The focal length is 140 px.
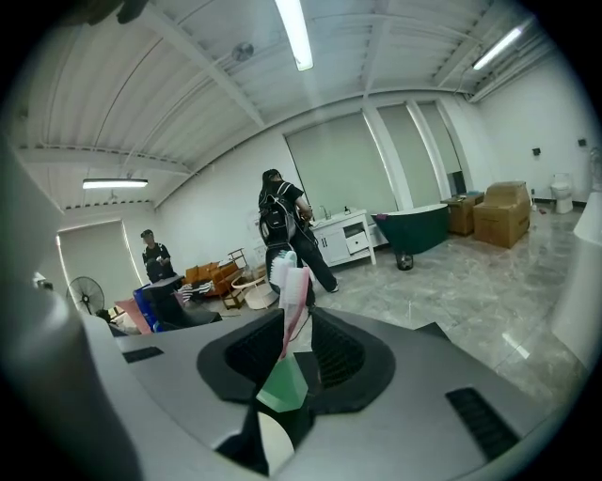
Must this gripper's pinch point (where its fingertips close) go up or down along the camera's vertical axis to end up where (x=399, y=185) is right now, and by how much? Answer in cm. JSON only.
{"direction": "up", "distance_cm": 92.3}

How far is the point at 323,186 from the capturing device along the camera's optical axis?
2.415 meters

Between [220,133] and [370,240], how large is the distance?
3046 millimetres

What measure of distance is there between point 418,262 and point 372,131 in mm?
2282

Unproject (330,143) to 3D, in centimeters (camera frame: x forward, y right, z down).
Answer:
(225.5, 57.0, -169.7)

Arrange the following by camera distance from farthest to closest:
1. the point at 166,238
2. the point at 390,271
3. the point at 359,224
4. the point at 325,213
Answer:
1. the point at 166,238
2. the point at 325,213
3. the point at 359,224
4. the point at 390,271

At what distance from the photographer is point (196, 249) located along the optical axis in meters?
3.005

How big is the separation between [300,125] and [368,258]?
8.539 feet

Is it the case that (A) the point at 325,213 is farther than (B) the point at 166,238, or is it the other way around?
(B) the point at 166,238

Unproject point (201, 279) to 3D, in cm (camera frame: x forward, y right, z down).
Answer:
(278.1, -218.5, 94.7)

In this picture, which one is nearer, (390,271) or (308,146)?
(390,271)

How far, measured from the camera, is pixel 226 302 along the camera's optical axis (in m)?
1.998

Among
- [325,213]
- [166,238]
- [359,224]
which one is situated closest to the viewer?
[359,224]

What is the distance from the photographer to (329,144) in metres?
2.261

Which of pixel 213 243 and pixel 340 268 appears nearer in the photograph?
pixel 340 268

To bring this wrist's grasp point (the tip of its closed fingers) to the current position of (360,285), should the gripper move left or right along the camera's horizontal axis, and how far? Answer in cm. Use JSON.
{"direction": "right", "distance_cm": 72.4}

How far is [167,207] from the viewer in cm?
299.6

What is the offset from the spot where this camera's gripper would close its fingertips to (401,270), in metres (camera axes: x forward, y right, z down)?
(1.366, 1.233, 0.338)

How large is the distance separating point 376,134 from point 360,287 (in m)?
2.502

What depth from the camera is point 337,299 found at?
1.444 metres

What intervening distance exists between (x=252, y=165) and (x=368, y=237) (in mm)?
2352

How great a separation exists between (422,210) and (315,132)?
7.333 feet

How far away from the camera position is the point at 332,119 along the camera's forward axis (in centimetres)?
215.8

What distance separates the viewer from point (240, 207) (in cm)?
262.6

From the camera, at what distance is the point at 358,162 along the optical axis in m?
2.224

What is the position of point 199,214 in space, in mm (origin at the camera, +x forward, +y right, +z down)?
(2826, -2236, -518)

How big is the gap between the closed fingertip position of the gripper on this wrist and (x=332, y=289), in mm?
1613
